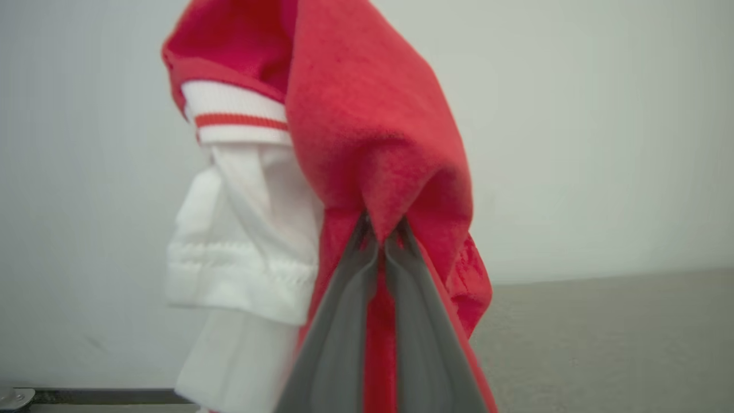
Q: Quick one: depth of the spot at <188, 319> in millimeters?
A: 564 mm.
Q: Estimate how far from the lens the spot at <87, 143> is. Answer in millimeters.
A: 417 mm.
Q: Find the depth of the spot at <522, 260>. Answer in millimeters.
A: 568 mm.
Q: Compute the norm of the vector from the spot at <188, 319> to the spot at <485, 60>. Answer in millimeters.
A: 717 mm.
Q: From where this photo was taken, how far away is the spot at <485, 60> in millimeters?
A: 419 mm.
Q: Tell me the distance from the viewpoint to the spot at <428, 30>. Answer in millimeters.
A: 397 mm.
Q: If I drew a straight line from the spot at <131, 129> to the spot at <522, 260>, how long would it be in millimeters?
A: 724 mm.
